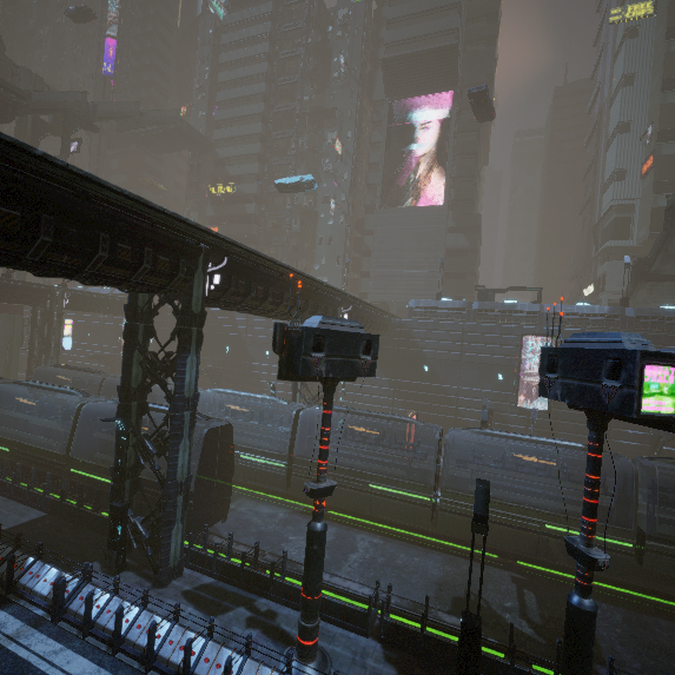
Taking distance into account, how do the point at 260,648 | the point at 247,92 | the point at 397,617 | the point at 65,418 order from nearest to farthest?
the point at 260,648 < the point at 397,617 < the point at 65,418 < the point at 247,92

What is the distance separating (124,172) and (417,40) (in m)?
55.8

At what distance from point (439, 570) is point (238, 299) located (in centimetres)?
1524

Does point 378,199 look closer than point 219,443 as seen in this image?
No

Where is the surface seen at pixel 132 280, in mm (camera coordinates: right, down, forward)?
(-5969, -1637, 10941)

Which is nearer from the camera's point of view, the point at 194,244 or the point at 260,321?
the point at 194,244

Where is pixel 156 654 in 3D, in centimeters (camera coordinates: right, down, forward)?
(-479, 835, 974)

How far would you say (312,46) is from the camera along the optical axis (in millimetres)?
57193

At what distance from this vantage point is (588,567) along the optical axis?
306 inches

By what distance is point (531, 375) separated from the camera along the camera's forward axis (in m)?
33.4

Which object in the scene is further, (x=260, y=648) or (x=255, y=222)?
(x=255, y=222)

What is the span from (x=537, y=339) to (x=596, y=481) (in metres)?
27.9

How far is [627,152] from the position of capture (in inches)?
1888

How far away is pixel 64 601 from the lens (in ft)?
36.1

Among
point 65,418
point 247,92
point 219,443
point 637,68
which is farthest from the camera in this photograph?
point 247,92

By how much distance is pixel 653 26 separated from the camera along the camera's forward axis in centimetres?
4766

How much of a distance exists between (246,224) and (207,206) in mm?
8195

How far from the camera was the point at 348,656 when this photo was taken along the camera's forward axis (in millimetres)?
10669

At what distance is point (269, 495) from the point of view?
23.4m

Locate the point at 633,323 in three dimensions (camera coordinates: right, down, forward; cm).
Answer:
(2406, -113, 3094)

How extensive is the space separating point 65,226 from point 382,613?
13.6m

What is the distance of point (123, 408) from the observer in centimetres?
1379

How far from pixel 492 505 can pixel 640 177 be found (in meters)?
50.5
